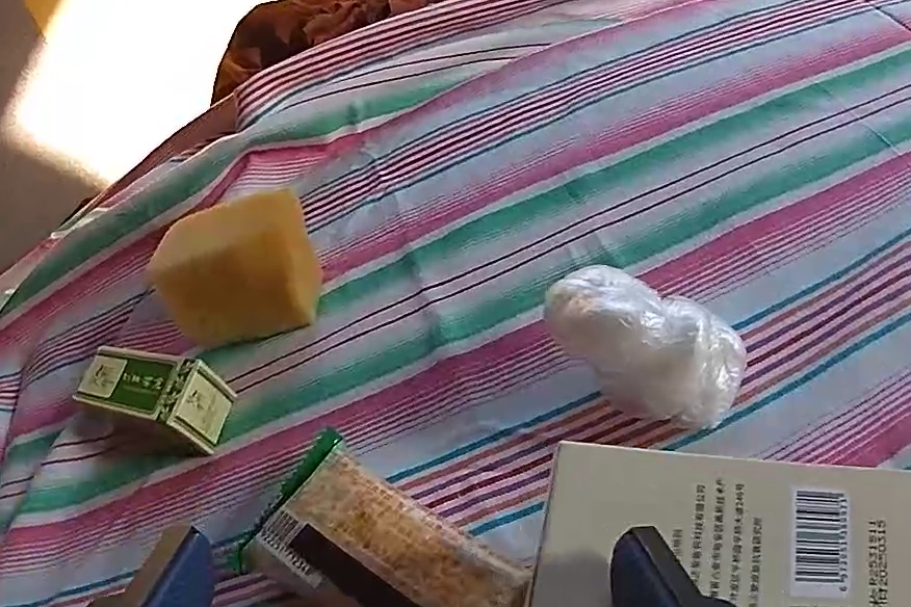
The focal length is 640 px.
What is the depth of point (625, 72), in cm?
30.8
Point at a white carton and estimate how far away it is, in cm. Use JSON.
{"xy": [826, 558], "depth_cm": 11.2}
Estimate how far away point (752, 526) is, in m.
0.120
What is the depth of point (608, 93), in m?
0.303
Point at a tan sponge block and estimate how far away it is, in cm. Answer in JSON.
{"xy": [236, 272], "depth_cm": 25.9}
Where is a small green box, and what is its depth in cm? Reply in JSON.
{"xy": [178, 403], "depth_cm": 24.7}
